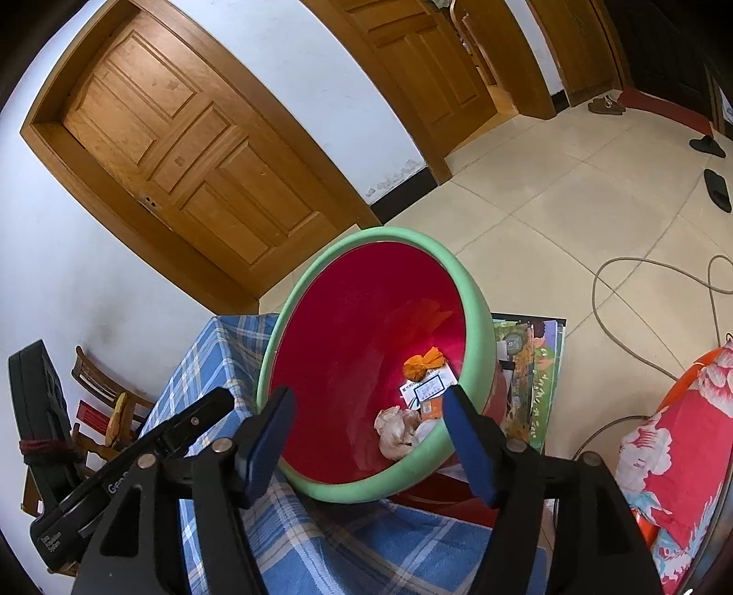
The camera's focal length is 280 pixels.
The camera sees pixel (375, 367) at a depth of 42.8 centimetres.
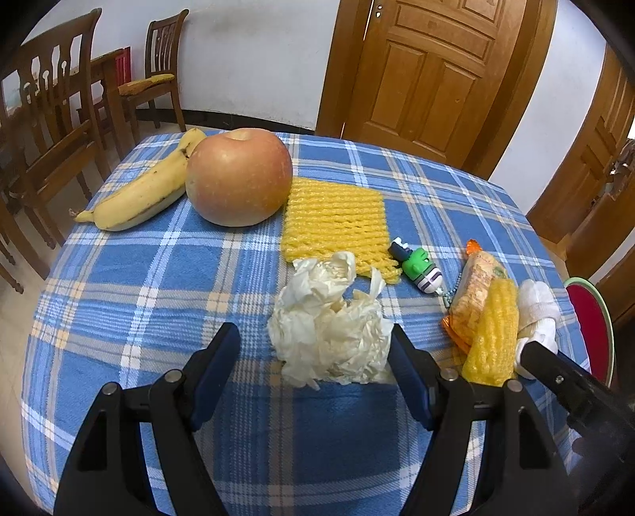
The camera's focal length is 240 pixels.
The camera sees pixel (174, 100) at a depth of 113.6 centimetres.
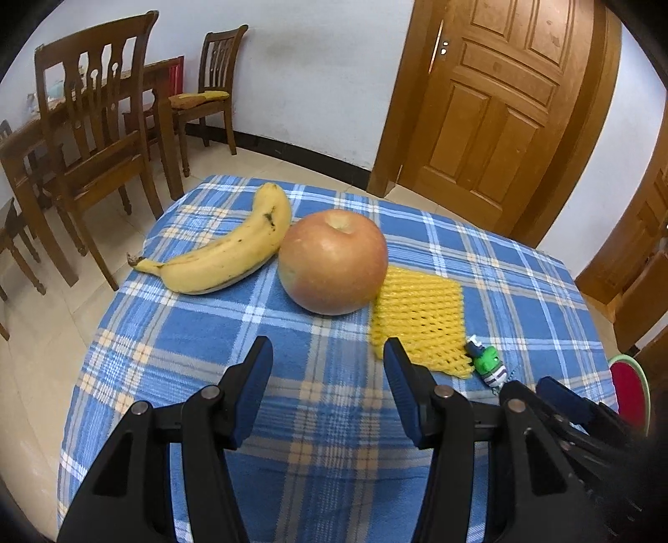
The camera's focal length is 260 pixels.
The camera sees pixel (486, 298) at a depth of 21.4 centimetres.
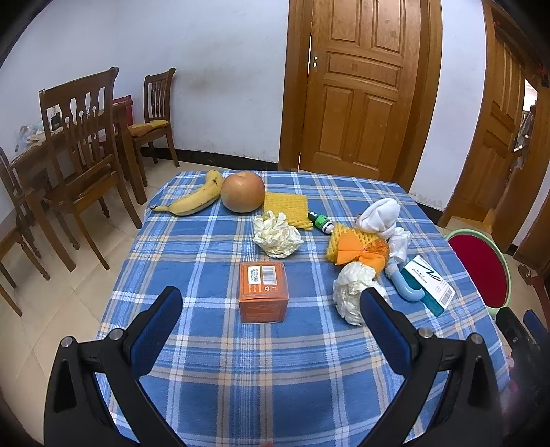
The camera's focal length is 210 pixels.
The camera sees pixel (298, 95) at a depth of 123.0 centimetres.
